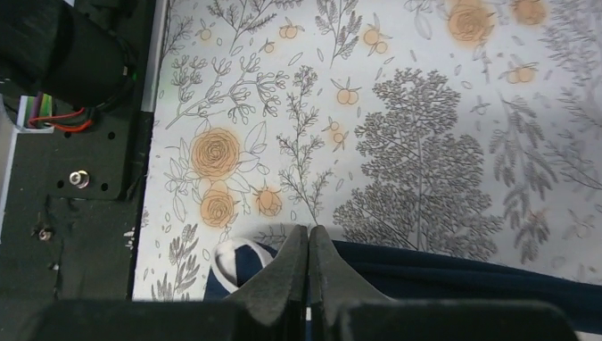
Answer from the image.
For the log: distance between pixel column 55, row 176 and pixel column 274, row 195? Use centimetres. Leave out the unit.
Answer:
17.8
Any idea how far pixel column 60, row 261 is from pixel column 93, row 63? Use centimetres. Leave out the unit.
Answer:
15.4
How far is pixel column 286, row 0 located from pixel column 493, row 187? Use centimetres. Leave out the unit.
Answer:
20.3
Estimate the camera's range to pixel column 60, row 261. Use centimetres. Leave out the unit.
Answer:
30.2
